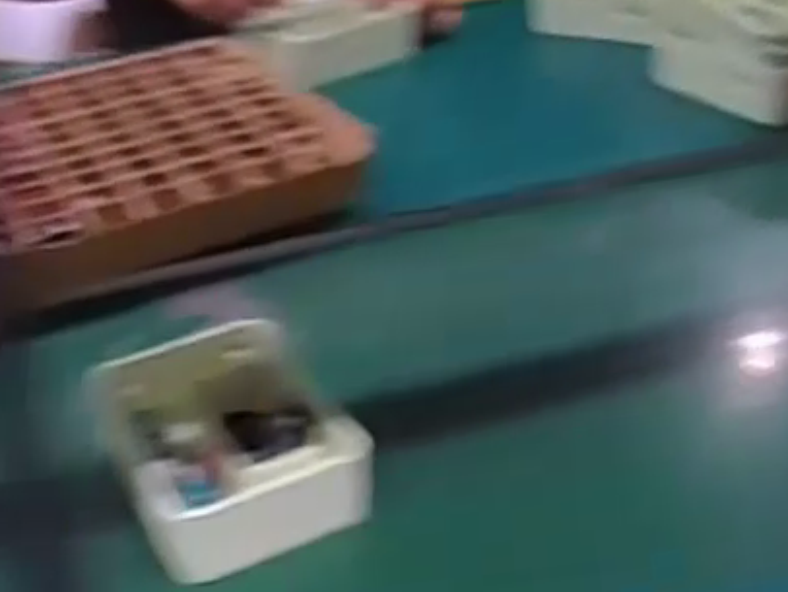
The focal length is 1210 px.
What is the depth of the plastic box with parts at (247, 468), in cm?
64.8
